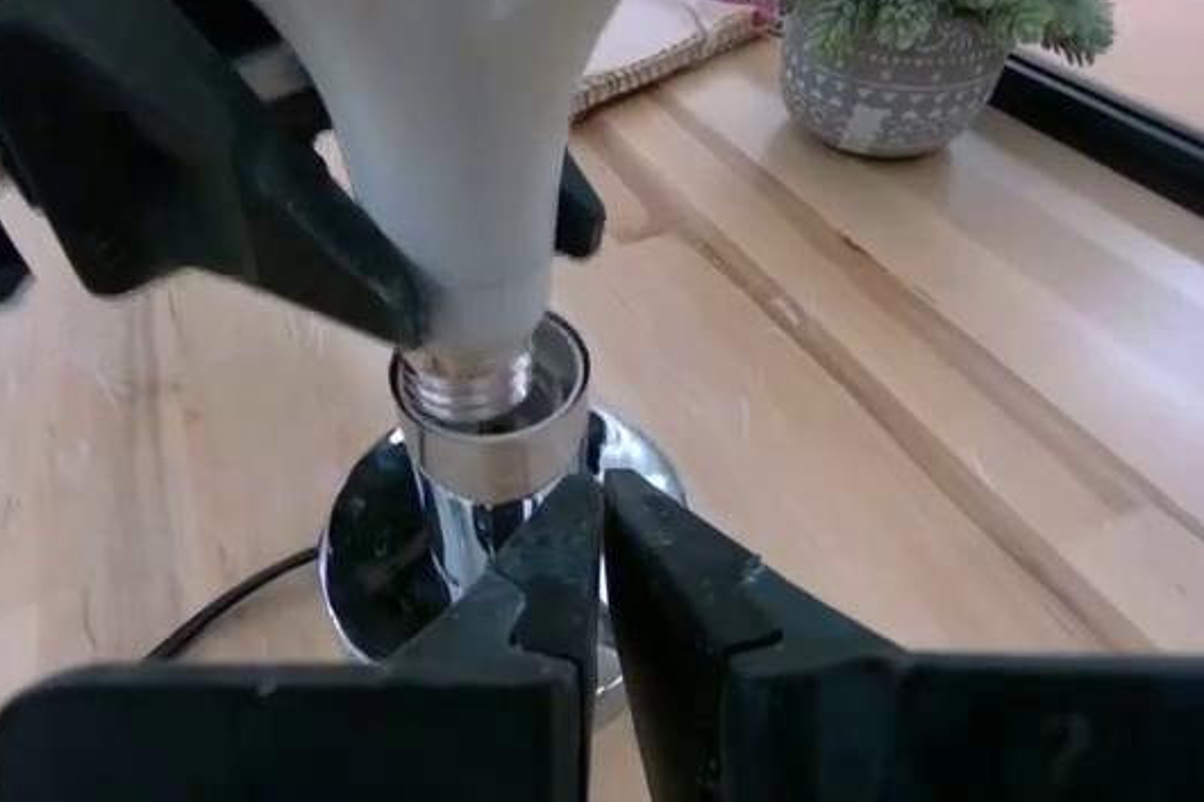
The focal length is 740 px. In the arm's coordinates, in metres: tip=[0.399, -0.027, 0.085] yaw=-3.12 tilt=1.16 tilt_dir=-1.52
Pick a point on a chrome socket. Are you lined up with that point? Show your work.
Chrome socket: pixel (489, 448)
Going straight down, the gripper lands at: (604, 755)
Error right in the image ≈ -0.020 m
Error up in the image ≈ 0.026 m
Image right, in the arm's axes = (cos(yaw), sin(yaw)) = (cos(-3.12), sin(-3.12)) = (-1.000, -0.022)
Image up, in the arm's axes = (-sin(yaw), cos(yaw)) = (0.022, -1.000)
Move = error right × image right + error up × image up = -0.020 × (-1.000, -0.022) + 0.026 × (0.022, -1.000) = (0.021, -0.026) m
Target = tip + move = (0.399, -0.027) + (0.021, -0.026) = (0.420, -0.053) m
Length of the move = √(0.021² + (-0.026)²) = 0.033 m
Lined up (within 0.02 m)? 0.033 ≥ 0.02, so no
